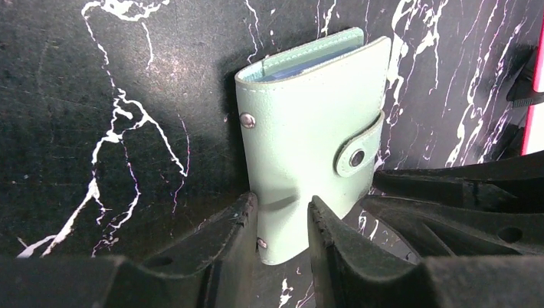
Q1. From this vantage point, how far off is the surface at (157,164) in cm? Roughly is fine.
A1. 12 centimeters

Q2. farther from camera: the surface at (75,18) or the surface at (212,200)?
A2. the surface at (212,200)

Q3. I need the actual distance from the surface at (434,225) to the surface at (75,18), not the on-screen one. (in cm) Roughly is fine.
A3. 18 centimeters

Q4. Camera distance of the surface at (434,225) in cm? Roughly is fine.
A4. 17 centimeters

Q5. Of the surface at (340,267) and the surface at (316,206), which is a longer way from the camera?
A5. the surface at (316,206)

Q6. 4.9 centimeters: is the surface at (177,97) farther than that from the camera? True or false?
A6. true

